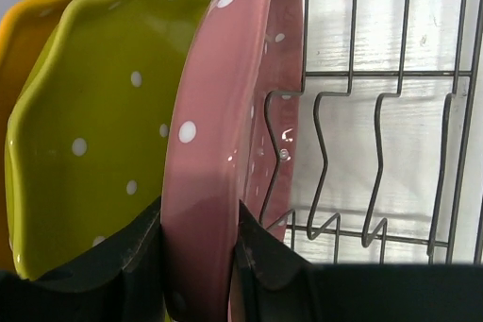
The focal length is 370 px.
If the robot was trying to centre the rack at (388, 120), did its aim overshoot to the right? no
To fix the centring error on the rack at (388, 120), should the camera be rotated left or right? right
